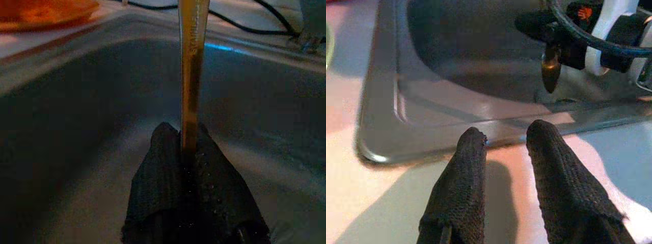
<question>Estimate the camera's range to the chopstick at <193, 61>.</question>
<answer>Roughly 6.5 cm.</answer>
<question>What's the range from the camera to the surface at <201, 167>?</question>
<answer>Roughly 6.5 cm.</answer>
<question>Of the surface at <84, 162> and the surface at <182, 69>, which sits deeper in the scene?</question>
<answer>The surface at <84, 162>.</answer>
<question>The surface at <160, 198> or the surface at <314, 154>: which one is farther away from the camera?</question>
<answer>The surface at <314, 154>.</answer>
